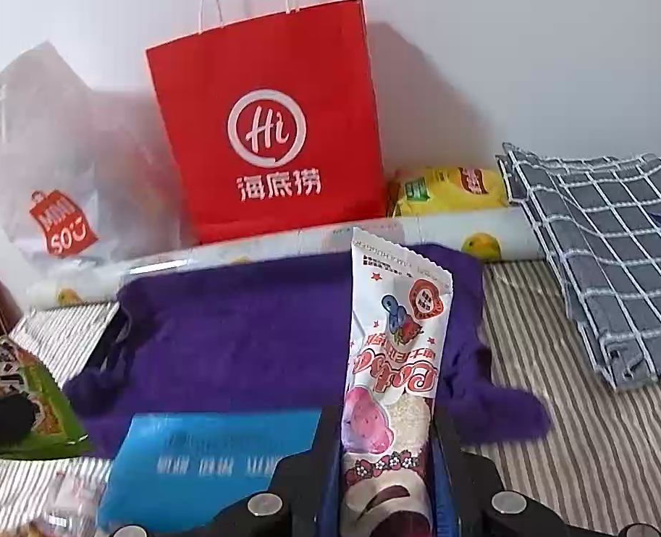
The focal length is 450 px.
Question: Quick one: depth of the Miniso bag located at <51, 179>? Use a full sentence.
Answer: The estimated depth of the Miniso bag located at <51, 179> from the camera is 0.443 meters.

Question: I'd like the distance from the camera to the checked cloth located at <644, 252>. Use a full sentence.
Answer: From the look of it, the checked cloth located at <644, 252> is 0.362 meters from the camera.

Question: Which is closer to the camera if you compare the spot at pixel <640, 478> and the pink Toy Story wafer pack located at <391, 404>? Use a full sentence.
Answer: In this photo, of the spot at pixel <640, 478> and the pink Toy Story wafer pack located at <391, 404>, the one closer to the camera is the pink Toy Story wafer pack located at <391, 404>.

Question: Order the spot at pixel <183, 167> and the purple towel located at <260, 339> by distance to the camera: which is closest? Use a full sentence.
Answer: Comparing the spot at pixel <183, 167> and the purple towel located at <260, 339>, the smaller distance from the camera belongs to the purple towel located at <260, 339>.

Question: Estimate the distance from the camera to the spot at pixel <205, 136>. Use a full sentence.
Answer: The camera is separated from the spot at pixel <205, 136> by 0.460 meters.

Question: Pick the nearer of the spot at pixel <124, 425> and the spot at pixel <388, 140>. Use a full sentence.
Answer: Weighing the spot at pixel <124, 425> against the spot at pixel <388, 140> for camera distance, the nearer is the spot at pixel <124, 425>.

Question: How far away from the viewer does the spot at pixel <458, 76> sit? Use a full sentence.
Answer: The camera sees the spot at pixel <458, 76> at a depth of 0.501 meters.

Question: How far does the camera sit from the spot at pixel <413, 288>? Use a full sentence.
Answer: The estimated depth of the spot at pixel <413, 288> from the camera is 0.114 meters.

